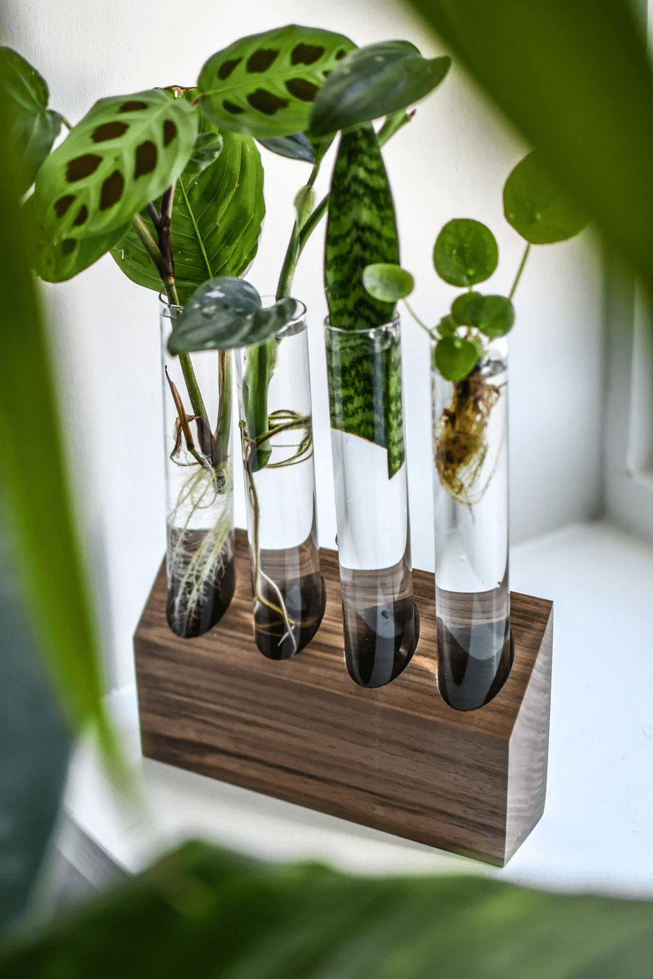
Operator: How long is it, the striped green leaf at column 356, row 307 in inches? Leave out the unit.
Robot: 5.2
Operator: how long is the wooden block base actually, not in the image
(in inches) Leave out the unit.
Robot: 7.3
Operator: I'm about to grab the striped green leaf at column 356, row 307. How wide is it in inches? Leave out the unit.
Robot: 1.0
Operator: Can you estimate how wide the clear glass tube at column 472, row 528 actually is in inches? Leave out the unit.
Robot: 1.1
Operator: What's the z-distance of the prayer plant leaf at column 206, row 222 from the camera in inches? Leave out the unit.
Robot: 25.0
